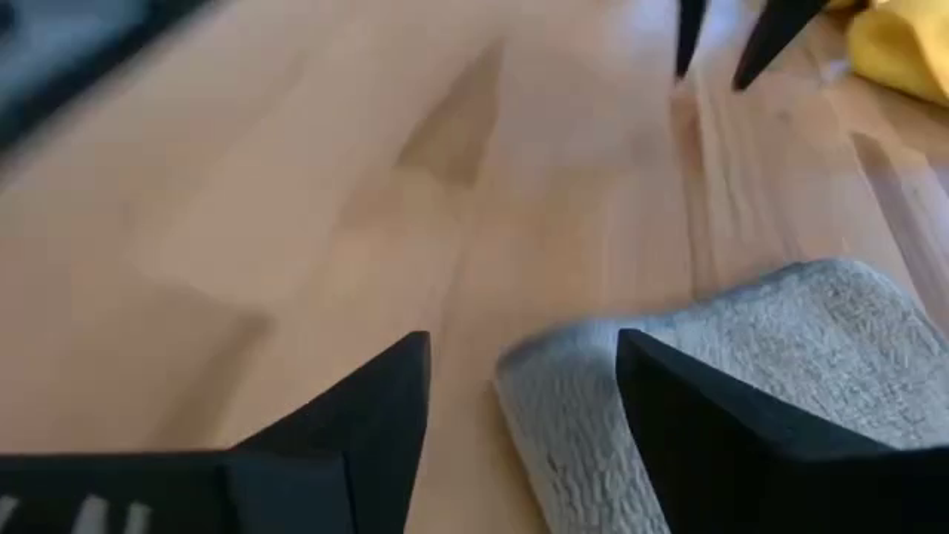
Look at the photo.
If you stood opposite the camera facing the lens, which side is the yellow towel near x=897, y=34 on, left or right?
left
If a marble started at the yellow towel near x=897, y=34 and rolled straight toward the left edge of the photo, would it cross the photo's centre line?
yes
